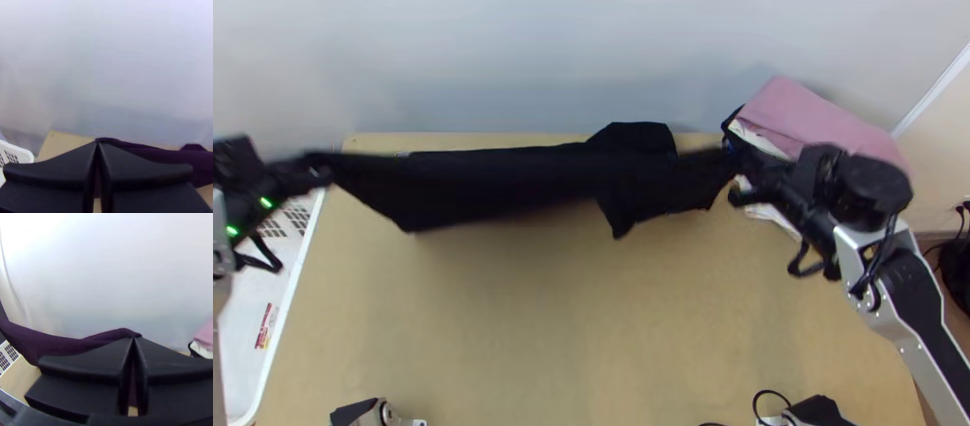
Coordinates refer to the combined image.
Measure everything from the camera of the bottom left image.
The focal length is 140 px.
Operator: Pixel (52, 289) is how far from the camera, in cm? Answer in JSON.
Robot: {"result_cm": 75.6}
Operator: How far away does pixel (35, 317) sit from the point where this was shot, in cm? Answer in JSON.
Robot: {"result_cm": 104.1}
Operator: Of pixel (204, 321) and pixel (28, 268), which one is farther from the camera? Answer in JSON.
Robot: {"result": "pixel (28, 268)"}
Operator: From the camera, how far is pixel (53, 324), in cm? Answer in JSON.
Robot: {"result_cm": 95.6}
Operator: From the camera's point of view, how much farther is pixel (174, 315) than pixel (139, 254), in cm? Answer in JSON.
Robot: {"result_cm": 6.9}
Operator: Length of the straight line joining pixel (174, 315) and pixel (139, 254), in cm? Answer in JSON.
Robot: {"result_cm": 28.5}
Operator: dist pixel (53, 324) to pixel (204, 321), in cm? Answer in JSON.
Robot: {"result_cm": 94.5}
